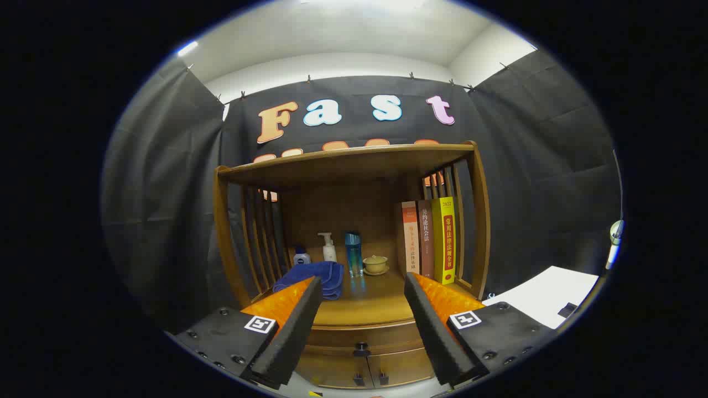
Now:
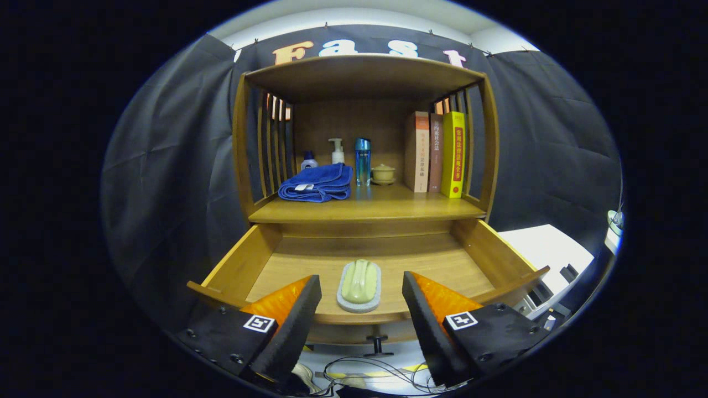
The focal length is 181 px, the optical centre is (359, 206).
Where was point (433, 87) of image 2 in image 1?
[419, 167]
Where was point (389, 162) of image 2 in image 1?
[381, 252]
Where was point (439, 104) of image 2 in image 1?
[427, 180]
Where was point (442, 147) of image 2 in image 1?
[432, 237]
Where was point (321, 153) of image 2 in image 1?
[312, 245]
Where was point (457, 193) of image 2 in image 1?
[449, 280]
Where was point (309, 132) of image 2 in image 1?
[298, 221]
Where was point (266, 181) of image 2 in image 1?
[259, 277]
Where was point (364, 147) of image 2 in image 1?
[354, 242]
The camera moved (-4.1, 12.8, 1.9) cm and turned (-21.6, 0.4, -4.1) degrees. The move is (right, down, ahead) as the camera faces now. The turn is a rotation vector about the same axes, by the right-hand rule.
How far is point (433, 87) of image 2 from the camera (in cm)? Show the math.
Match in image 1: (419, 167)
Lens distortion: too large to triangulate
Depth ≈ 39.2 cm
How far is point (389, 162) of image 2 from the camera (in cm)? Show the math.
Match in image 1: (381, 252)
Lens distortion: too large to triangulate
Depth ≈ 66.3 cm
